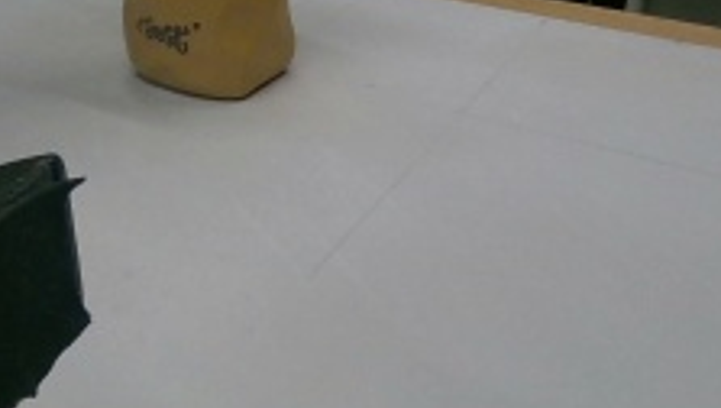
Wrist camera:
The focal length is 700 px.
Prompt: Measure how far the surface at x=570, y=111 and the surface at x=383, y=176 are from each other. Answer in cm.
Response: ~10.7 cm

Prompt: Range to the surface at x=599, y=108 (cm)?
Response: Roughly 33.4 cm.

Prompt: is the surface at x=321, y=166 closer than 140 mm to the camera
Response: No

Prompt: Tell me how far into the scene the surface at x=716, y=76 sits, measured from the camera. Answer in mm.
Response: 364 mm, roughly.

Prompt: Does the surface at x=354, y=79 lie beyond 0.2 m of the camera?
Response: Yes

